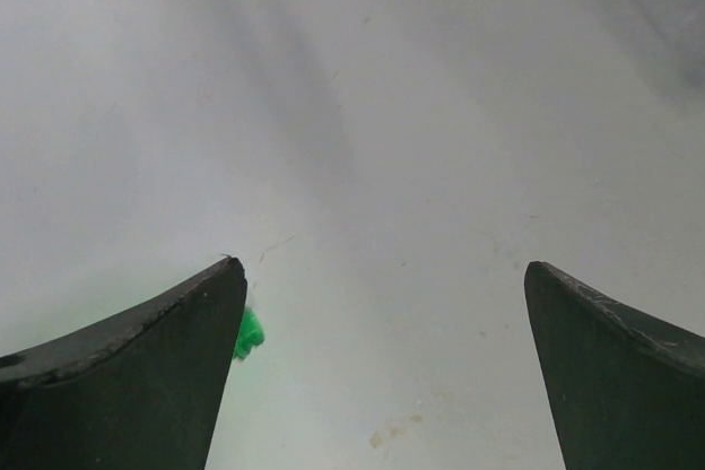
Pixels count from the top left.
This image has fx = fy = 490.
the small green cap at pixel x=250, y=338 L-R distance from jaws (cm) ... left 8.0
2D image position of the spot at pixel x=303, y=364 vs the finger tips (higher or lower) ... lower
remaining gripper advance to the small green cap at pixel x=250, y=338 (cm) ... 4.6
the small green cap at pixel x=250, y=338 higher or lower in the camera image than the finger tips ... lower
